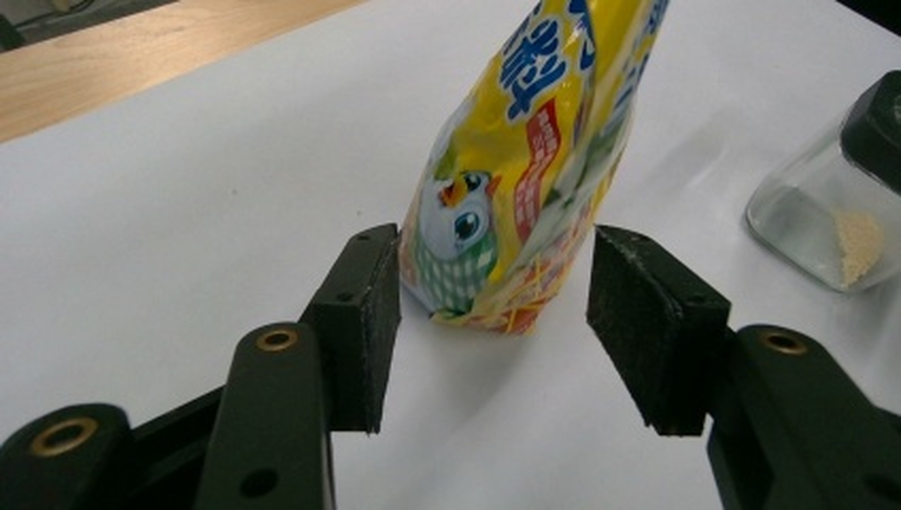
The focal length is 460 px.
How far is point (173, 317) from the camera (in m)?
0.186
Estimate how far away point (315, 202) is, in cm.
22.5
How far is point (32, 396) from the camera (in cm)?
16.4
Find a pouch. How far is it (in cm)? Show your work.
Pixel: (525, 160)
Edge pixels: (452, 117), (608, 185)
Apparent size = √((608 − 452)² + (185 − 117)²) = 170 px
Real size ≈ 5.5 cm
Distance from the camera = focal length × real size / apparent size = 460 × 5.5 / 170 = 14.9 cm
